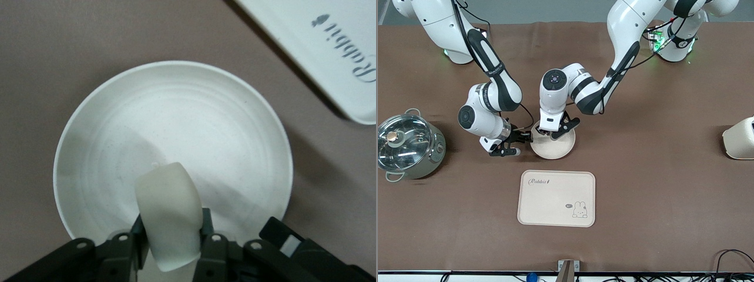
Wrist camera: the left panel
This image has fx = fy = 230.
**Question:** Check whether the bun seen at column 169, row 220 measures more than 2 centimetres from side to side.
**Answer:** Yes.

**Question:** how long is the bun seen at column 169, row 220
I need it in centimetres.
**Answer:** 6.0 centimetres.

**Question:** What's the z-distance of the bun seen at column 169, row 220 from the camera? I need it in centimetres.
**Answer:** 13.0 centimetres.

